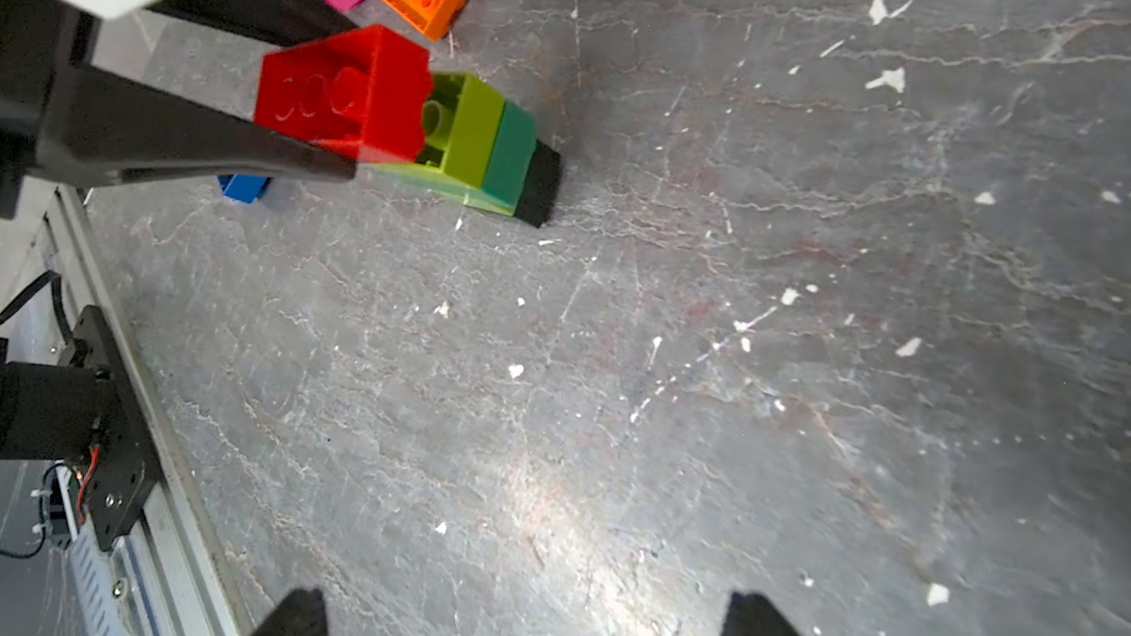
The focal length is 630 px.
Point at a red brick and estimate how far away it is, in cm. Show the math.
Pixel: (347, 91)
Edge pixels: (260, 77), (425, 101)
Size in pixels = sqrt((425 - 260)^2 + (101 - 77)^2) = 167 px
True size: about 5.2 cm
Distance from the camera = focal length * true size / size in pixels = 630 * 5.2 / 167 = 19.6 cm
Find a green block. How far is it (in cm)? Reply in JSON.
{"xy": [482, 147], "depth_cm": 22.0}
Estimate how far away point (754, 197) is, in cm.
22.4
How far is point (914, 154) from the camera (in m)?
0.197
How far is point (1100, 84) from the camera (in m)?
0.173
